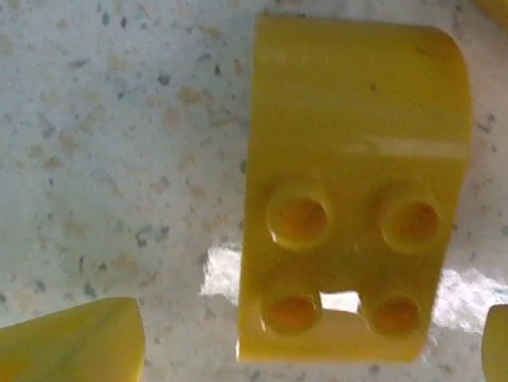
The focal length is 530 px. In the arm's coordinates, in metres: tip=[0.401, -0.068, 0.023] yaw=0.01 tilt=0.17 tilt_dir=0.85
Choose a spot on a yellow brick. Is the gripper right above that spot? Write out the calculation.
Yellow brick: pixel (352, 206)
Where the gripper would land: (312, 330)
Gap right in the picture ≈ 0.005 m
Gap up in the picture ≈ 0.029 m
Picture right, in the arm's axes = (cos(yaw), sin(yaw)) = (cos(0.01), sin(0.01)) = (1.000, 0.010)
Picture up, in the arm's axes = (-sin(yaw), cos(yaw)) = (-0.010, 1.000)
Move = gap right × picture right + gap up × picture up = 0.005 × (1.000, 0.010) + 0.029 × (-0.010, 1.000) = (0.005, 0.029) m
Goal = tip + move = (0.401, -0.068) + (0.005, 0.029) = (0.406, -0.039) m
Length of the move = √(0.005² + 0.029²) = 0.029 m
Lined up (within 0.02 m)? 0.029 ≥ 0.02, so no
